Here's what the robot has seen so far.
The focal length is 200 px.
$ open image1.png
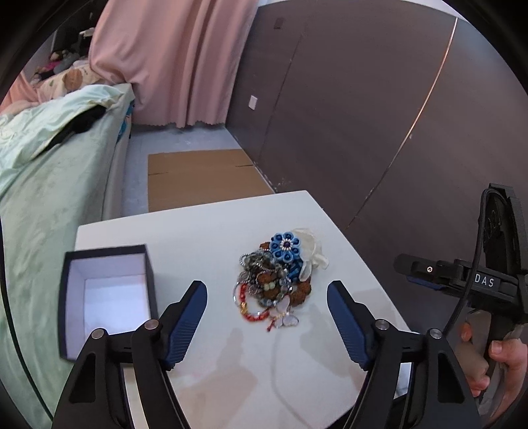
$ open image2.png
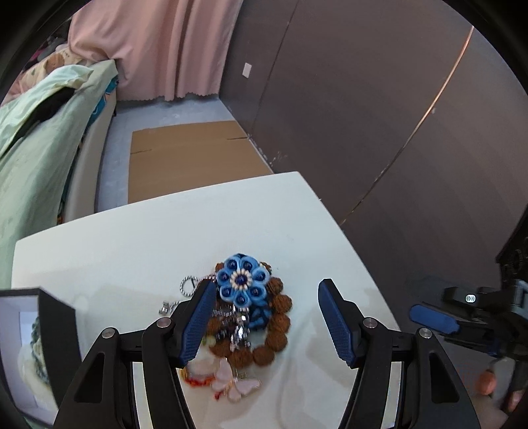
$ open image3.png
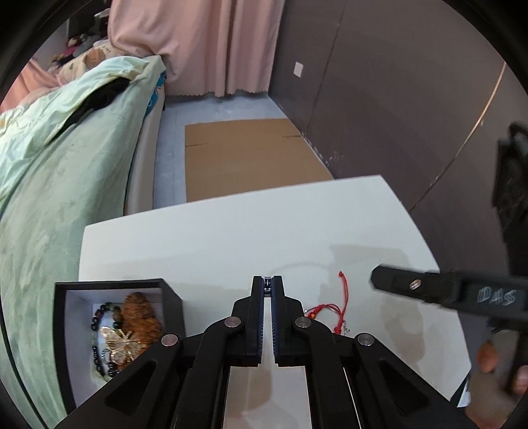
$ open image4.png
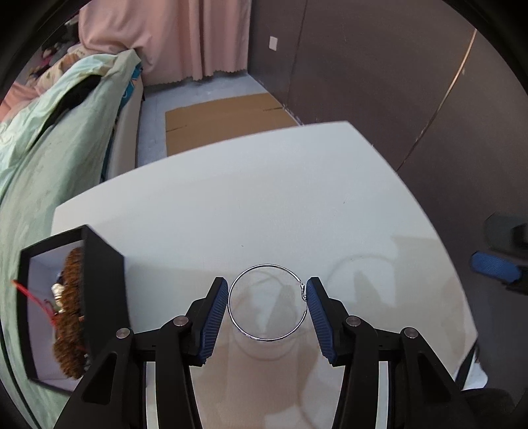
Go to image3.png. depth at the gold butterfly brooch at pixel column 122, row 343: 4.1 in
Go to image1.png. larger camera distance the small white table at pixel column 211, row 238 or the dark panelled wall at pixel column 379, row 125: The dark panelled wall
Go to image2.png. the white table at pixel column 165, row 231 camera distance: 7.5 in
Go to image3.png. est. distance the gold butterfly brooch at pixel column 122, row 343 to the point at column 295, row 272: 6.5 in
